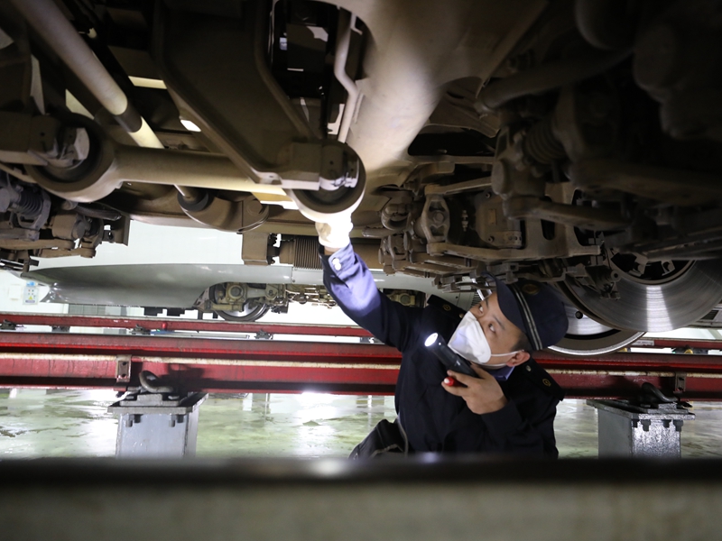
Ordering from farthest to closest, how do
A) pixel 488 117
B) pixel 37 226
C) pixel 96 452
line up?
pixel 96 452, pixel 37 226, pixel 488 117

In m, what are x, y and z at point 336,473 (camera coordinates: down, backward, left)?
(0.16, -0.35, 0.02)

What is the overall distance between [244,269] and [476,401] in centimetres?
361

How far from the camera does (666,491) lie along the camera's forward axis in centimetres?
36

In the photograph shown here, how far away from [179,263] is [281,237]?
164 centimetres

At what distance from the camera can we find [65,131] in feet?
3.90

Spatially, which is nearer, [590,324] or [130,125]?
[130,125]

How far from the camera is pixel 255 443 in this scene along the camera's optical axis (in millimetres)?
4406

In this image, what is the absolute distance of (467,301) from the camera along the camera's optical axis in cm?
514

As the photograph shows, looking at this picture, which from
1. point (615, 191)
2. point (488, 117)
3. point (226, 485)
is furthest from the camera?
point (488, 117)

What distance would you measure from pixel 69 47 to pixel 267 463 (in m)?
1.18

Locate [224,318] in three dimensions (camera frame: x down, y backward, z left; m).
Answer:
(0.79, -7.27, 2.25)

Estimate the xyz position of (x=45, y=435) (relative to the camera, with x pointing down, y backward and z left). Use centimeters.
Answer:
(165, -442, 314)

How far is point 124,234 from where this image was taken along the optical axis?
8.67 ft

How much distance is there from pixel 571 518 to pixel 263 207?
2.06 metres

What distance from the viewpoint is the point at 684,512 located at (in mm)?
361

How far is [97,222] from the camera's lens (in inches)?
99.4

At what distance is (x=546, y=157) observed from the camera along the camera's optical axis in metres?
0.97

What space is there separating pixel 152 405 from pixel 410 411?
5.23 feet

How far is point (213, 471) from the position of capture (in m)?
0.34

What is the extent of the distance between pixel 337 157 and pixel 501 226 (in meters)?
1.13

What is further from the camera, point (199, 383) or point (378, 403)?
point (378, 403)

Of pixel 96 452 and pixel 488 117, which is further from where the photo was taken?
pixel 96 452
